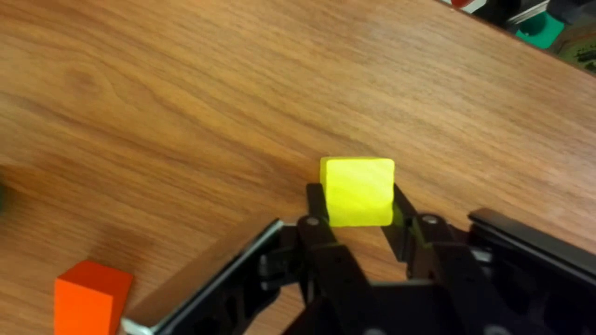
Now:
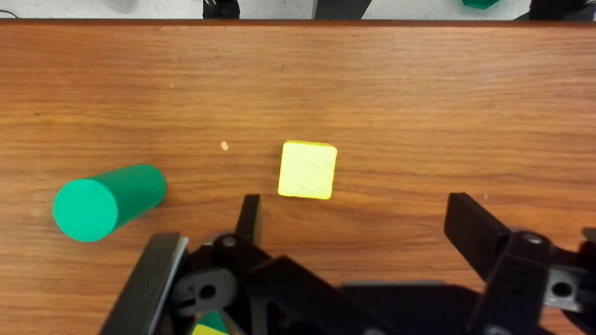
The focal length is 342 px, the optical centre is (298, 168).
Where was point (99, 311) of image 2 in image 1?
out of view
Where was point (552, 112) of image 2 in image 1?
[433, 100]
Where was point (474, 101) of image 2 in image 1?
[362, 55]
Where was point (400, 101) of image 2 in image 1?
[289, 23]
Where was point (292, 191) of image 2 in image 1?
moved
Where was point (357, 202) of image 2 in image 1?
[208, 114]
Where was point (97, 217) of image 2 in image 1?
out of view
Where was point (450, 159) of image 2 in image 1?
[319, 107]
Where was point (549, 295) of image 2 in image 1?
on the gripper
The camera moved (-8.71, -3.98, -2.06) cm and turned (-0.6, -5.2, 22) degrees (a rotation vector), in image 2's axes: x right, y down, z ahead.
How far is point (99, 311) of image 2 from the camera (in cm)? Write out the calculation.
Same point in image 1: out of view, so can't triangulate
Depth by eye ≈ 25.4 cm
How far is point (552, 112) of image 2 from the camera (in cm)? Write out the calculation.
Same point in image 1: (433, 100)
Lens distortion: small
With the camera's turn undone = (433, 100) rotated by (0.6, 5.2, -22) degrees = (432, 40)
Parallax in x = 432 − 552 = -120 px
Pixels from centre = 432 − 298 = 134 px
Depth = (focal length × move right − pixels from centre × move ahead) ÷ parallax = (342 × (-8.71) − 134 × (-2.06)) ÷ (-120) = (-2978.82 − (-276.04)) ÷ (-120) = -2702.78 ÷ (-120) = 22.5 cm
